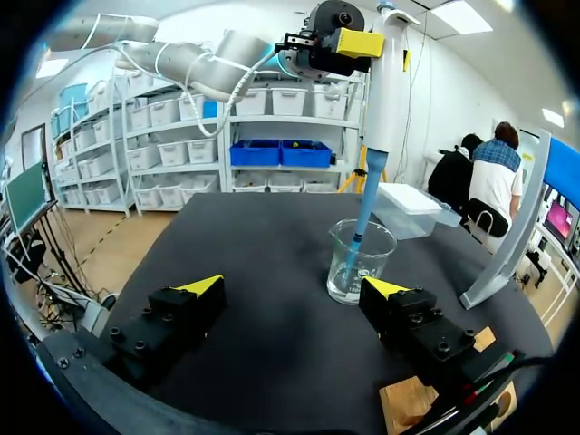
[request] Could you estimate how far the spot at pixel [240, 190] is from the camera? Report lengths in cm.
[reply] About 168.2 centimeters.
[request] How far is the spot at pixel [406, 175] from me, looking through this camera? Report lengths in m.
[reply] About 2.220 meters.
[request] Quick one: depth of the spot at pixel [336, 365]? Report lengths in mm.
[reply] About 130 millimeters.
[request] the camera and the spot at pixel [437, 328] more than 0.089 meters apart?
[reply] No.
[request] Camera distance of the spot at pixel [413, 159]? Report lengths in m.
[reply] About 2.134 meters.
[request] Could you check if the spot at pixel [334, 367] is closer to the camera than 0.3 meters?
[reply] Yes.
